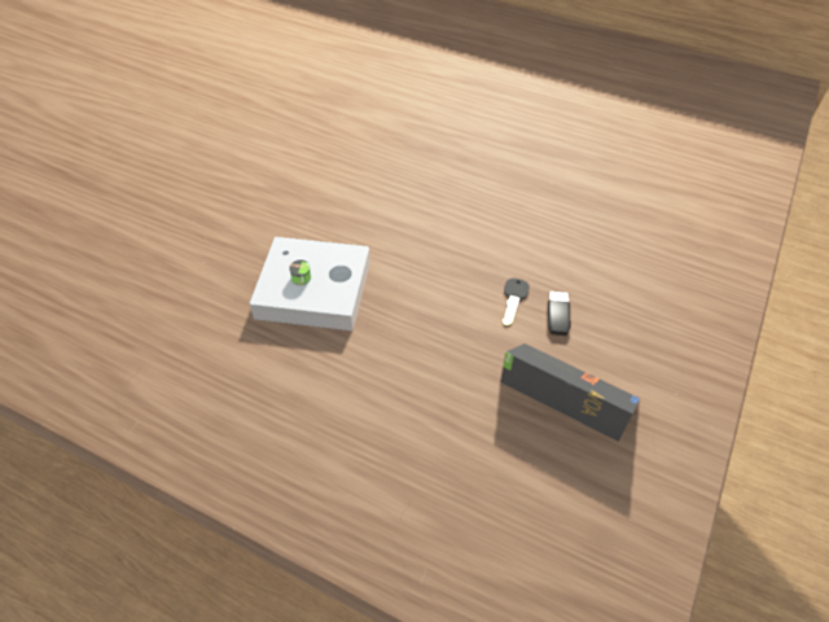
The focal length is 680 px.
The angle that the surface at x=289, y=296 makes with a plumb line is 90 deg.
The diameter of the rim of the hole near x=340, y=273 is 20 millimeters.
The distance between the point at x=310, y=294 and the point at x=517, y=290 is 169 millimeters.
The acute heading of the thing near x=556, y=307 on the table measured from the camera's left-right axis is 84 deg.
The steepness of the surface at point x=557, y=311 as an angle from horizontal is 1 deg.
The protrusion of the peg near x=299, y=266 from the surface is 13 millimeters.
